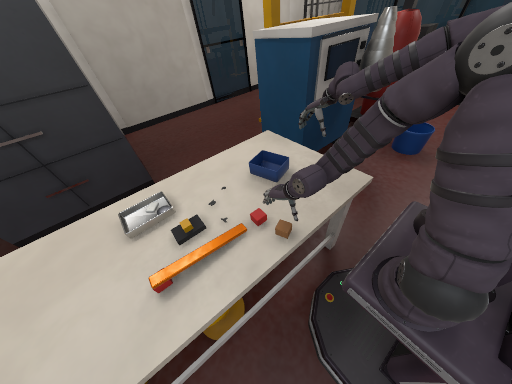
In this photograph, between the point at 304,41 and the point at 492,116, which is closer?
the point at 492,116

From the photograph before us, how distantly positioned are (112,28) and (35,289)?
396.1 centimetres

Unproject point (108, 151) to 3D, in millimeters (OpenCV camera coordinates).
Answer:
(-1566, -430, 1924)

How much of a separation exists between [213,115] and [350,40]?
2.96 m

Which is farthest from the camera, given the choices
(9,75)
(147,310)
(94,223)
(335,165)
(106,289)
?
(9,75)

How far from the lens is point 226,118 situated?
3.78 metres

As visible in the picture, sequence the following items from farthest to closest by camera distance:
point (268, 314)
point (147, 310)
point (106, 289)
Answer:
point (268, 314), point (106, 289), point (147, 310)

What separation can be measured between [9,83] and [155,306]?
2028 mm

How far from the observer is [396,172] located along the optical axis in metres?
2.10

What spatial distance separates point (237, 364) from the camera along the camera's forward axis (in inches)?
42.32

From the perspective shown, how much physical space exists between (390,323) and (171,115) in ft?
15.41

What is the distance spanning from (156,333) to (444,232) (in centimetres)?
80.1

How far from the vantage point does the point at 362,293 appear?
48.8 centimetres

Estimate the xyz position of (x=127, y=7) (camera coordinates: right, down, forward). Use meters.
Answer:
(-2.049, -2.942, 2.890)

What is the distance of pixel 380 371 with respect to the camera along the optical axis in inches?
32.33

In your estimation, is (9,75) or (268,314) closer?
(268,314)

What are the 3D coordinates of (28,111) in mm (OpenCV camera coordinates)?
(-1838, -650, 1464)

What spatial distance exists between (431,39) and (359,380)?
126.8 centimetres

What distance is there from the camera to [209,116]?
3.96 metres

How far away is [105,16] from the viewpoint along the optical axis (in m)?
2.80

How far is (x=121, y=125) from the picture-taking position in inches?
142.53

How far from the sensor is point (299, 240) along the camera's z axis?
785mm

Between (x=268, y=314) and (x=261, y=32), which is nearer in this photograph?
(x=268, y=314)
